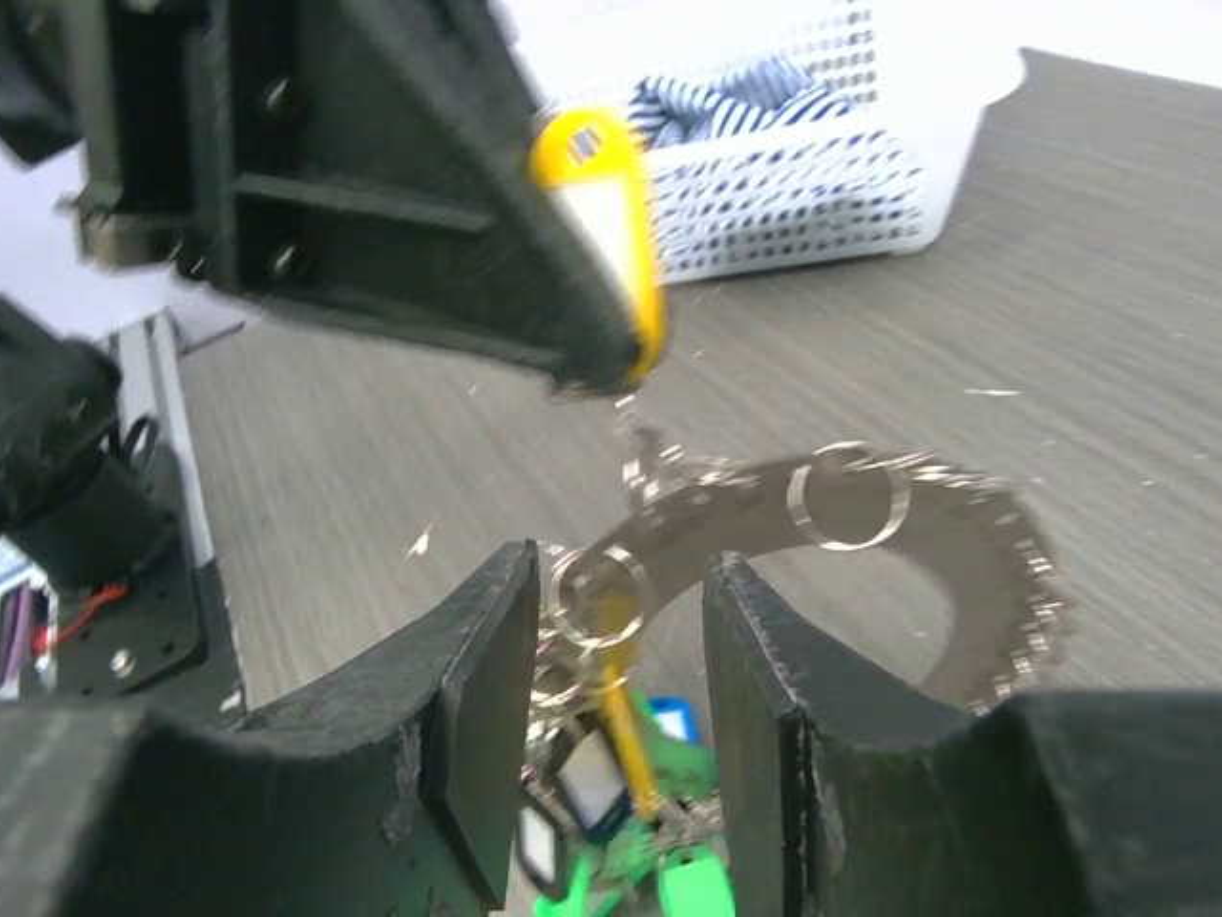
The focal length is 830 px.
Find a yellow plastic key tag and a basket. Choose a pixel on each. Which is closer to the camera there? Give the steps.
Yellow plastic key tag: at (590, 172), depth ≈ 14.2 cm
Basket: at (831, 190), depth ≈ 45.5 cm
Comparison: 14.2 < 45.5
Closer: yellow plastic key tag
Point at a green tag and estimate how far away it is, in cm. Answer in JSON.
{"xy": [701, 874], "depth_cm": 26.1}
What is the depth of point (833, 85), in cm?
61.9
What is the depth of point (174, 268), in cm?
15.9
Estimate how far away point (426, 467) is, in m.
0.46
